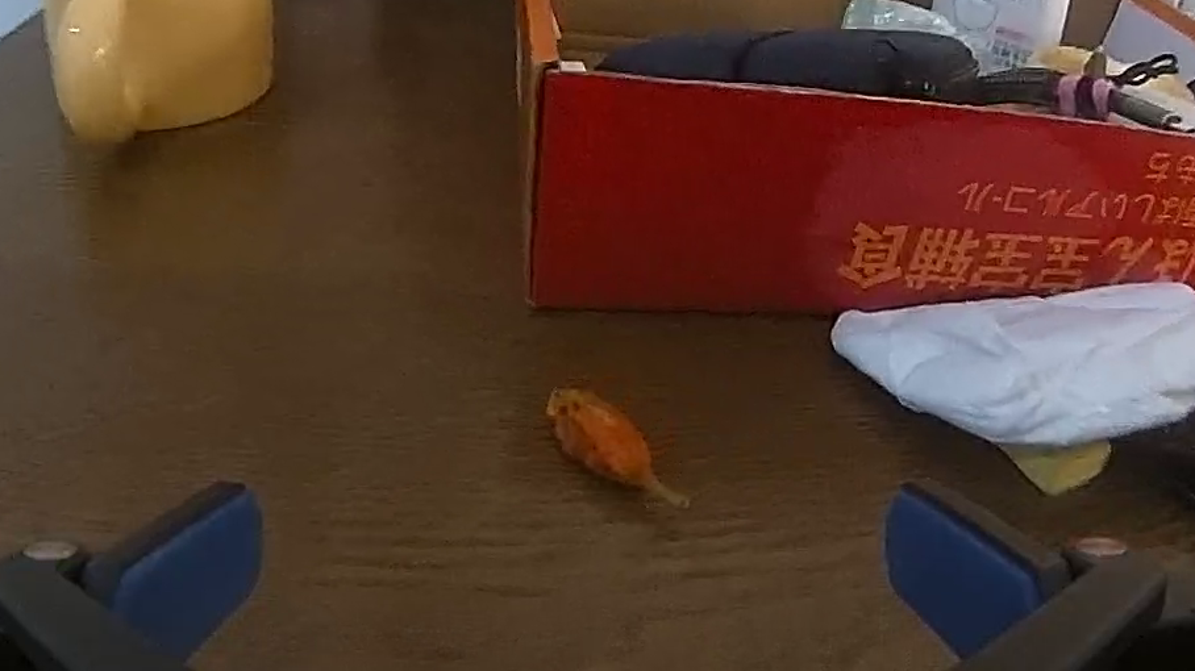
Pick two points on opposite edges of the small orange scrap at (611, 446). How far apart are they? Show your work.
Physical size ≈ 4.0 cm
Edge pixels: (547, 401), (684, 499)
Apparent size = √((684 − 547)² + (499 − 401)²) = 168 px
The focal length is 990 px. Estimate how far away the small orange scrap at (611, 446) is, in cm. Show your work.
Depth = focal length × physical size / apparent size = 990 × 4.0 / 168 = 23.6 cm
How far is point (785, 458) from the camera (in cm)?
23.2
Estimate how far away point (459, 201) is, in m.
0.331
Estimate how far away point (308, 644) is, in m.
0.173
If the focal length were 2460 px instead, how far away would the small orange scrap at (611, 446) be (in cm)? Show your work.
Depth = focal length × physical size / apparent size = 2460 × 4.0 / 168 = 58.6 cm
